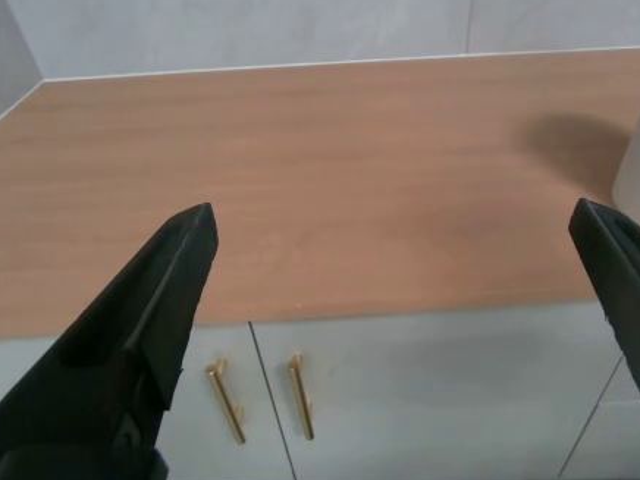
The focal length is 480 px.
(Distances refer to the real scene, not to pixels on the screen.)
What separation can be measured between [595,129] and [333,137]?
1.207 feet

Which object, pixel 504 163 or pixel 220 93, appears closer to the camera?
pixel 504 163

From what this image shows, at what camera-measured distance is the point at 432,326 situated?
452 millimetres

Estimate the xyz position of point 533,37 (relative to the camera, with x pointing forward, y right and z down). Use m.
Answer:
(0.861, 0.402, -0.382)

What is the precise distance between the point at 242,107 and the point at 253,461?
1.705 ft

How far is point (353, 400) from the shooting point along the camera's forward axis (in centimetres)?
54.3

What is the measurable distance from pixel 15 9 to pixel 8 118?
0.201 m

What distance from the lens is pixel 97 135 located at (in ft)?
2.343

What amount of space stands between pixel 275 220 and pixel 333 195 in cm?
7.7

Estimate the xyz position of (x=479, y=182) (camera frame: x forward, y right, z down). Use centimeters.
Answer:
(55.1, 18.9, -6.8)

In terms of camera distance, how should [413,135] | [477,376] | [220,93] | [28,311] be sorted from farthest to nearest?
1. [220,93]
2. [413,135]
3. [477,376]
4. [28,311]

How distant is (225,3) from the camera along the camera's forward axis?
2.714ft

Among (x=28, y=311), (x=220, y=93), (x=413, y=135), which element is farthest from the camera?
(x=220, y=93)

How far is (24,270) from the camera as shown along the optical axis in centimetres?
48.8

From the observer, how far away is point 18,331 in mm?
428

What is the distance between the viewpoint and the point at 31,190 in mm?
607

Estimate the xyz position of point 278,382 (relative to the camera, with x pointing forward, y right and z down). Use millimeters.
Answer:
(511, -44, 151)

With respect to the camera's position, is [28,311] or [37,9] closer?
[28,311]

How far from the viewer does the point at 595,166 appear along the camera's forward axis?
0.562 metres

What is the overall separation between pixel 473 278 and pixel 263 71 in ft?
2.055

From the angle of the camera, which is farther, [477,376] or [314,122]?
[314,122]

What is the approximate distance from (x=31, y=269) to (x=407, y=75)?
0.647m

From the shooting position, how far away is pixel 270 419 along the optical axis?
1.860 feet
